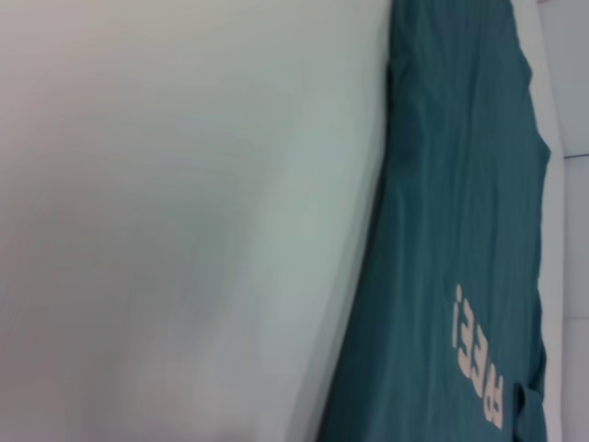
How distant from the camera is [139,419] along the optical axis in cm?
14.4

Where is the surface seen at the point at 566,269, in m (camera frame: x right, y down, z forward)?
(0.532, 0.085, 1.085)

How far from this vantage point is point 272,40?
210 millimetres

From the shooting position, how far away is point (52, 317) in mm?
124

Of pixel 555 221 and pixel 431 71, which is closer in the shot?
pixel 431 71

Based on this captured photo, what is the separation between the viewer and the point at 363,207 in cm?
27.5

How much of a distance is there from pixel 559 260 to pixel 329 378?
909 mm

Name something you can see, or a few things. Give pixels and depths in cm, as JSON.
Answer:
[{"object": "shirt", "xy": [460, 184], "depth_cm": 43.7}]

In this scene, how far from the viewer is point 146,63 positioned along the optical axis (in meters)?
0.153

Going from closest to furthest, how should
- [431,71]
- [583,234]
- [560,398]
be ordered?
[431,71]
[560,398]
[583,234]

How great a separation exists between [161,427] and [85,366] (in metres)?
0.032

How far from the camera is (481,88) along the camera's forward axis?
1.742 feet

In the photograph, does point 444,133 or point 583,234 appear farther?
point 583,234

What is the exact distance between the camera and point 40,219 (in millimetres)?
123

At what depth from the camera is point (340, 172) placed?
255 millimetres

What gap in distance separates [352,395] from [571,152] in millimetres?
1143

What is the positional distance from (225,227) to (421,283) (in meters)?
0.182

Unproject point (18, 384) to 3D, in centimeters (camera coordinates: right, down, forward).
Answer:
(-5.6, 3.3, 11.7)
